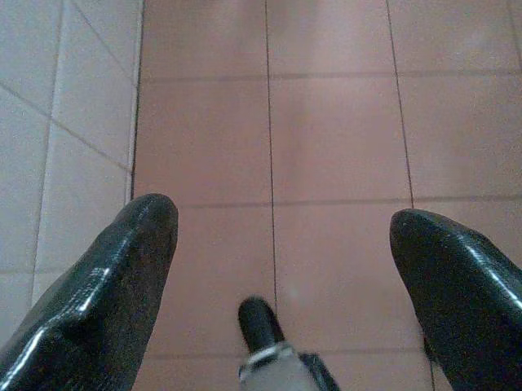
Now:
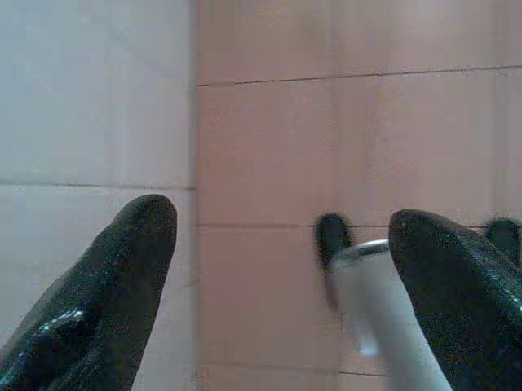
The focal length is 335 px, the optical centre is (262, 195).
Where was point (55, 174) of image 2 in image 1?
out of view
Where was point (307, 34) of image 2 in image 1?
[233, 54]
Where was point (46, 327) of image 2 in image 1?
on the gripper
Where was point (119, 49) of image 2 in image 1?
[63, 13]
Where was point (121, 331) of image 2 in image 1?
on the gripper
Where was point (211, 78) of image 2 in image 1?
[149, 84]
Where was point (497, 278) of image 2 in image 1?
on the gripper
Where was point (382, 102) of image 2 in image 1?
[297, 107]
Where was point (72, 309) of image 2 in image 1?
on the gripper
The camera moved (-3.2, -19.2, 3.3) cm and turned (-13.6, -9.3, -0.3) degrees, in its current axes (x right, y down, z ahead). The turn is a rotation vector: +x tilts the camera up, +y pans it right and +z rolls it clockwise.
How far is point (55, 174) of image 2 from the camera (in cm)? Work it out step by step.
Same point in image 1: out of view, so can't triangulate
Depth by eye: about 30.8 cm
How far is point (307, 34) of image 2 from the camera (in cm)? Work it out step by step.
Same point in image 1: (233, 54)
Lens distortion: small
Without the rotation = (233, 54) rotated by (13.6, 9.3, 0.3) degrees = (289, -52)
Parallax in y = -52 - 34 = -86 px
Pixels from centre = -52 - 195 = -247 px
Depth = (focal length * move down - pixels from centre * move ahead) / parallax = (335 * (-19.2) - (-247) * 3.3) / (-86) = (-6432 - (-815.1)) / (-86) = -5616.9 / (-86) = 65.3 cm
